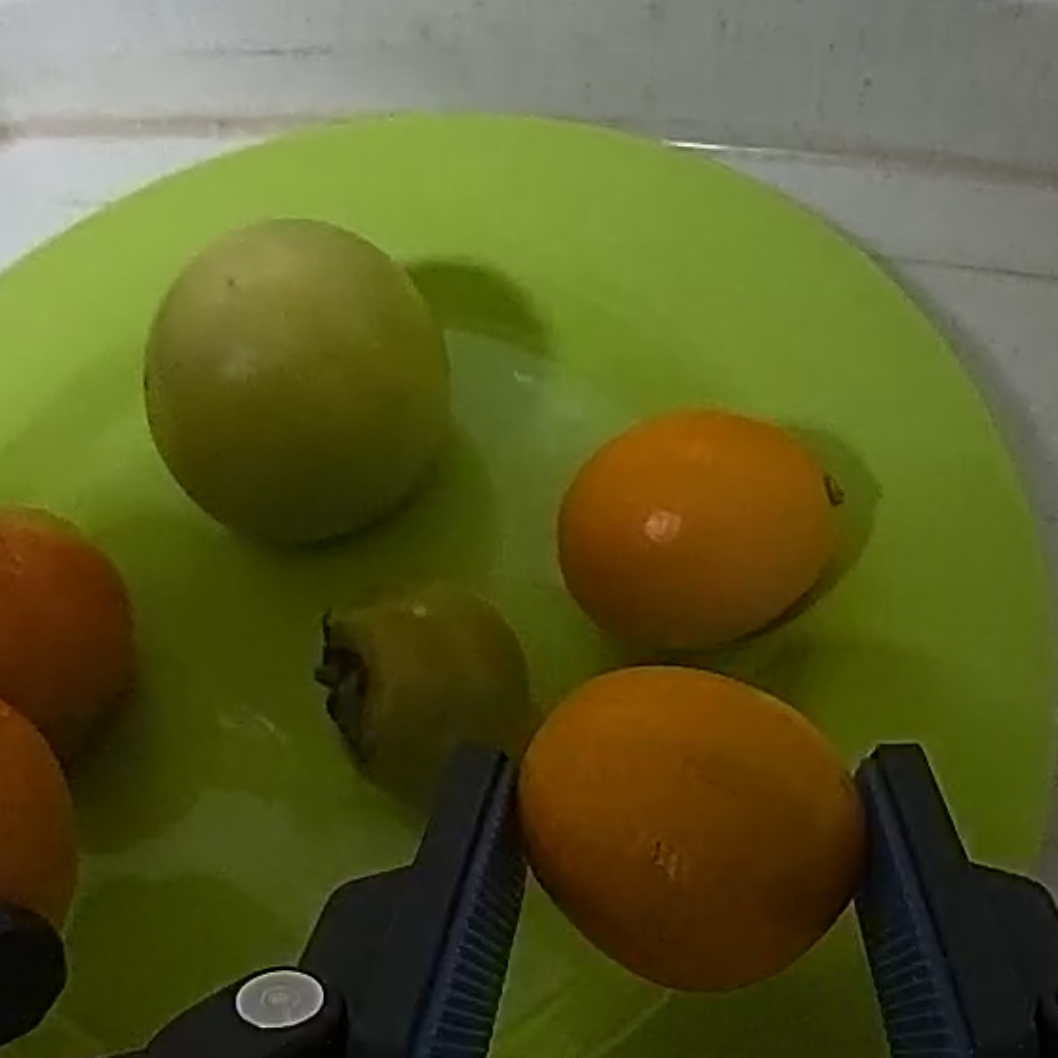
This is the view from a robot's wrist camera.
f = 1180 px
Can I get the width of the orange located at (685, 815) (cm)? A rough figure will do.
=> 3 centimeters
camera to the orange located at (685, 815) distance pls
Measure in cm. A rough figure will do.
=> 10 centimeters
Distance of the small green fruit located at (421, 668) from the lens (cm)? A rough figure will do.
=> 14 centimeters
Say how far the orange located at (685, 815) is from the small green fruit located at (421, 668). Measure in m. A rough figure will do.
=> 0.05 meters
